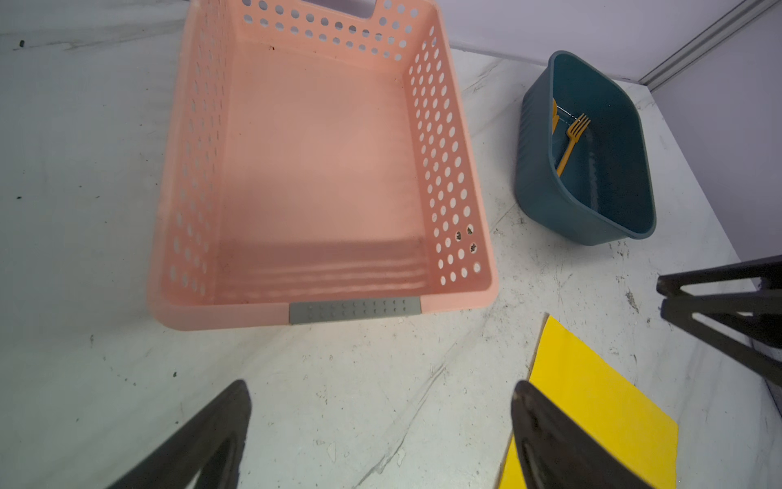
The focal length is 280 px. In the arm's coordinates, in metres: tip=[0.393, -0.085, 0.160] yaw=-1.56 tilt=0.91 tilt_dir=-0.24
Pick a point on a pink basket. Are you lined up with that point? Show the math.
Pink basket: pixel (321, 218)
Going straight down, the gripper lands at: (328, 381)
Error right in the picture ≈ -0.016 m
Error up in the picture ≈ 0.129 m
Picture right, in the arm's axes = (cos(yaw), sin(yaw)) = (cos(-1.56), sin(-1.56)) = (0.011, -1.000)
Picture up, in the arm's axes = (-sin(yaw), cos(yaw)) = (1.000, 0.011)
Move = error right × picture right + error up × picture up = -0.016 × (0.011, -1.000) + 0.129 × (1.000, 0.011) = (0.129, 0.017) m
Target = tip + move = (0.393, -0.085) + (0.129, 0.017) = (0.522, -0.068) m
Distance to move = √(0.129² + 0.017²) = 0.130 m
Lined up (within 0.02 m)? 0.130 ≥ 0.02, so no
